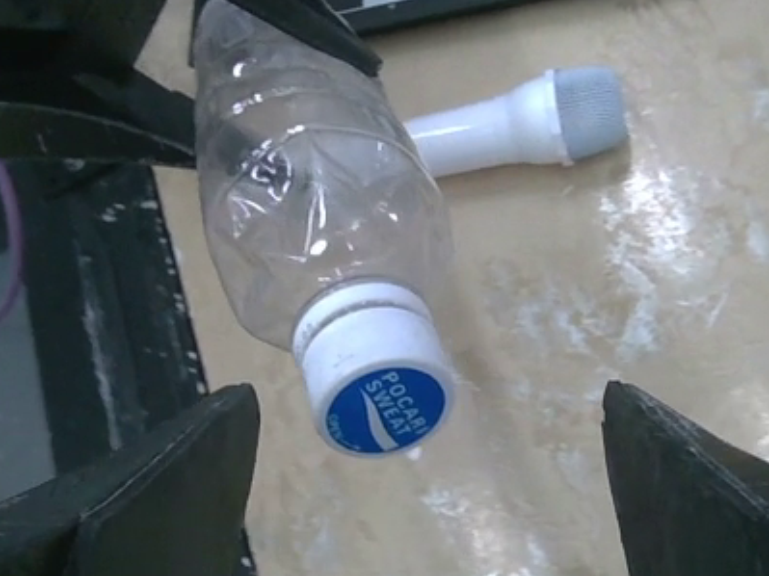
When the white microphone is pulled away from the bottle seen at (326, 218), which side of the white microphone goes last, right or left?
Left

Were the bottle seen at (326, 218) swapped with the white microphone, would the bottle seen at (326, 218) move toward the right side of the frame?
Yes

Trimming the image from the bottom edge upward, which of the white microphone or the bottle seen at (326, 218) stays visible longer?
The white microphone

